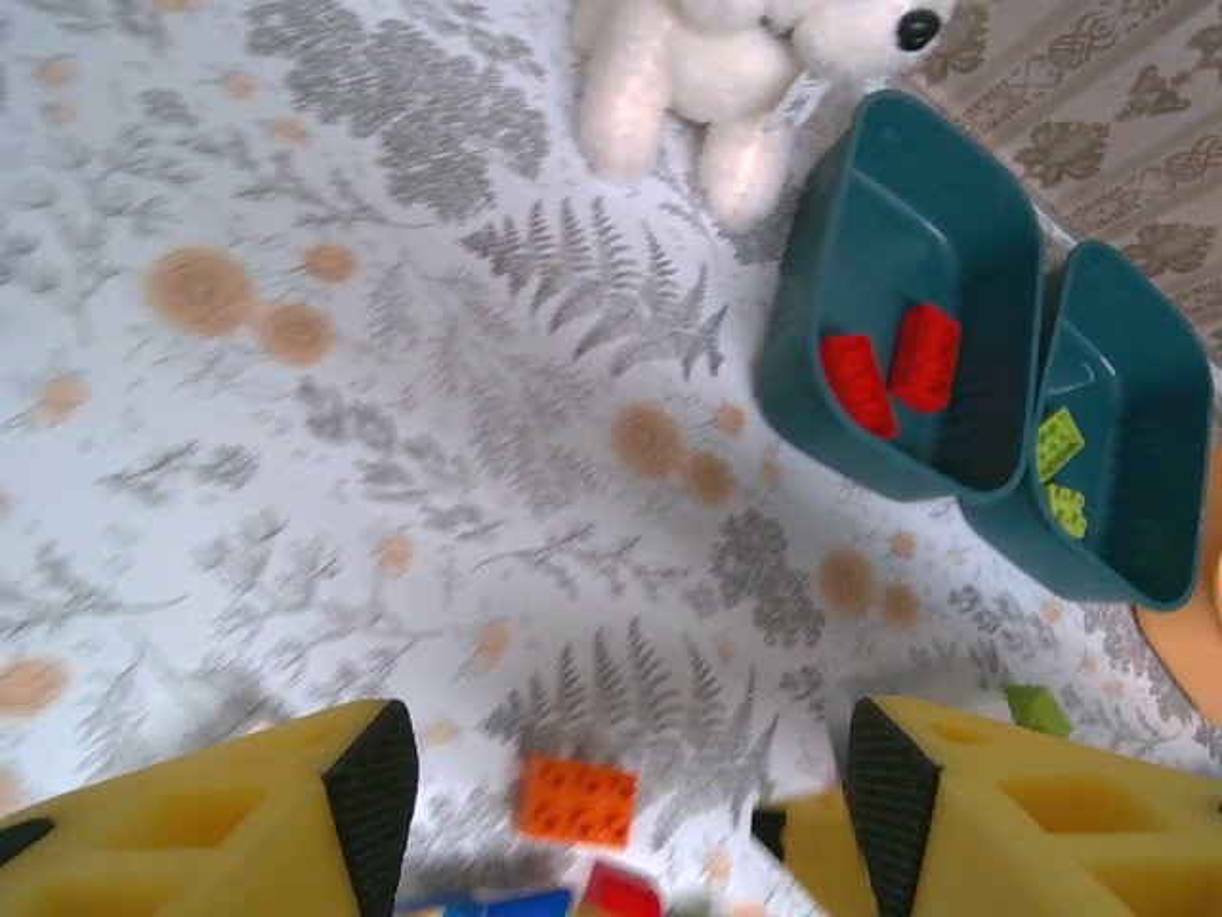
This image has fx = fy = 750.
Lengthwise, the red lego at (927, 354) comes in at around 2.8 inches.
Width-wise, the red lego at (927, 354) comes in at 1.5 inches.
The estimated depth of the teal tub at (909, 218) from the camera is 20.6 inches.
Measured in 3D, the distance from the red lego at (927, 354) to the light green lego at (1037, 711) is 8.7 inches.
The camera is separated from the light green lego at (1037, 711) by 16.9 inches.
